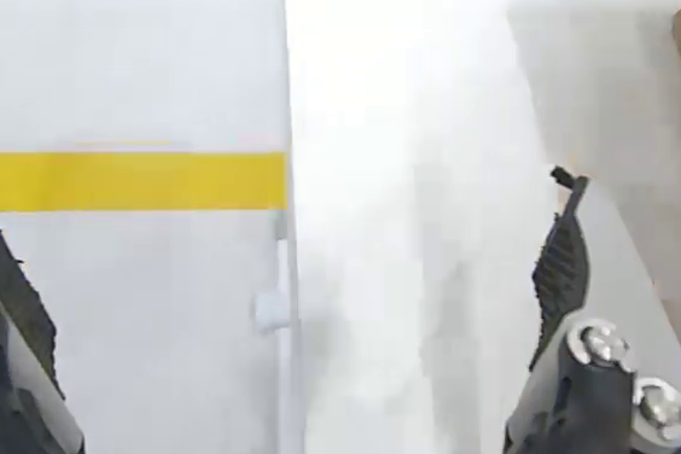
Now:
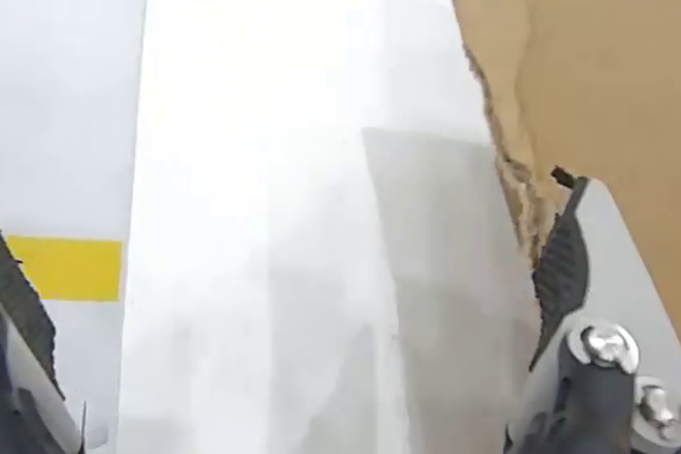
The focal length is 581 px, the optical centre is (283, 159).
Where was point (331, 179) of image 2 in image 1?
[478, 63]
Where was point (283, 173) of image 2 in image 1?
[424, 60]
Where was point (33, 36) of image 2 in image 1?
out of view
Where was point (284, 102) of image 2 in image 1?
out of view
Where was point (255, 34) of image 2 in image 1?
out of view
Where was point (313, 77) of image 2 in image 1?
out of view
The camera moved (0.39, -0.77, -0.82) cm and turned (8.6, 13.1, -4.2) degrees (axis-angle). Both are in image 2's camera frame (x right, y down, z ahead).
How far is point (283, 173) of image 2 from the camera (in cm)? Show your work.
Match in image 1: (424, 60)
Lens distortion: small
With the camera's turn undone = (424, 60) rotated by (-8.6, -13.1, 4.2) degrees = (291, 155)
Shift in y = 155 − 173 = -18 px
Pixels from centre = 155 − 159 = -4 px
Depth = (focal length × move down − pixels from centre × move ahead) / shift = (581 × (-0.77) − (-4) × (-0.82)) / (-18) = (-447.37 − 3.28) / (-18) = -450.65 / (-18) = 25.0 cm
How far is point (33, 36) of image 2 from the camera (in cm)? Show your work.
Match in image 1: out of view, so can't triangulate
Estimated depth ≈ 105.0 cm
